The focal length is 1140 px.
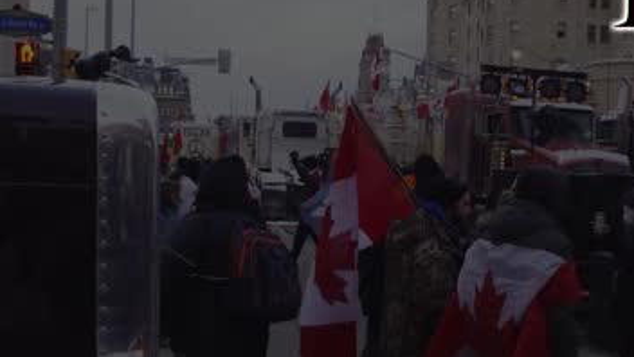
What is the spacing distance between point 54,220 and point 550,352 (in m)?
2.69

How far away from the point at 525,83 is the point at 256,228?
1509 cm

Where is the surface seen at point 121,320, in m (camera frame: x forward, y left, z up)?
(3.44, 0.59, -0.43)

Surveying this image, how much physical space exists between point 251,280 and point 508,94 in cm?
1498

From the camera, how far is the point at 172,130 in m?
44.5

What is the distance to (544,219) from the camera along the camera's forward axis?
5458mm

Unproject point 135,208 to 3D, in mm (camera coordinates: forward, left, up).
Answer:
(3459, 543, -90)

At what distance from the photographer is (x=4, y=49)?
47037 millimetres

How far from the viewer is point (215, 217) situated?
6.13 meters

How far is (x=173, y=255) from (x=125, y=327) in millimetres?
2492

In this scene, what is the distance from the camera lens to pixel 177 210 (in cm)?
1254

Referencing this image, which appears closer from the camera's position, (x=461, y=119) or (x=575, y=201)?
(x=575, y=201)

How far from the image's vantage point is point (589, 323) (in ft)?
41.3

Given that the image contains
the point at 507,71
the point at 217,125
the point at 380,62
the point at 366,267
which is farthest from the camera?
the point at 217,125

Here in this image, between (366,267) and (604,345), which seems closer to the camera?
(366,267)

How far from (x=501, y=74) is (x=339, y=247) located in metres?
14.1

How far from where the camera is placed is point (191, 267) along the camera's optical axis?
600cm

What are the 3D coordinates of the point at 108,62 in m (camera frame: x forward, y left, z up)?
(4.47, 0.80, 0.45)

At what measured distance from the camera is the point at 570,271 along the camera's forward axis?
5290mm

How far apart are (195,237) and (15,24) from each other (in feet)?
25.8

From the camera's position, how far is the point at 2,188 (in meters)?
3.38

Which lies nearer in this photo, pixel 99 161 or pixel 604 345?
pixel 99 161

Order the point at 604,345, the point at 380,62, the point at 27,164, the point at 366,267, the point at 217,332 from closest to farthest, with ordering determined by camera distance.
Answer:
the point at 27,164
the point at 217,332
the point at 366,267
the point at 604,345
the point at 380,62
